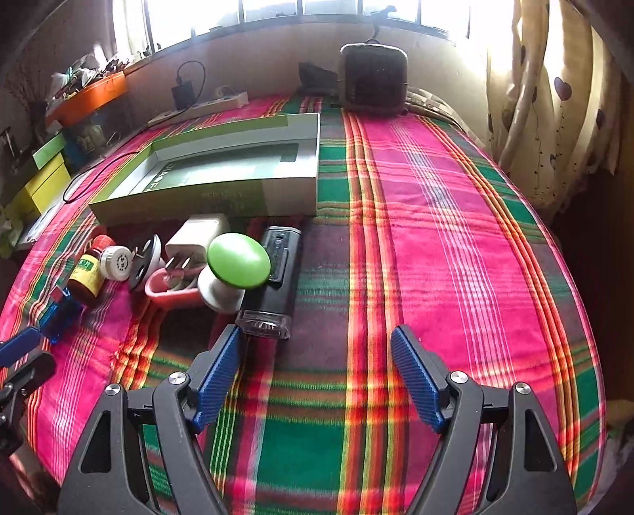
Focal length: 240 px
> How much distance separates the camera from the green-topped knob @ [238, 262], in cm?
Depth: 11.5cm.
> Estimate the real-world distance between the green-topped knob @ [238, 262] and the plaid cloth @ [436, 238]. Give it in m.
0.140m or so.
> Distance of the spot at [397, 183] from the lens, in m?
Maybe 0.212m.
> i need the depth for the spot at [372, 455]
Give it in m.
Estimated at 0.085m.
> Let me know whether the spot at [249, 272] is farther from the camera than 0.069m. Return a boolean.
true
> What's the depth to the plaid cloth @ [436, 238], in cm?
That's 16.7cm.
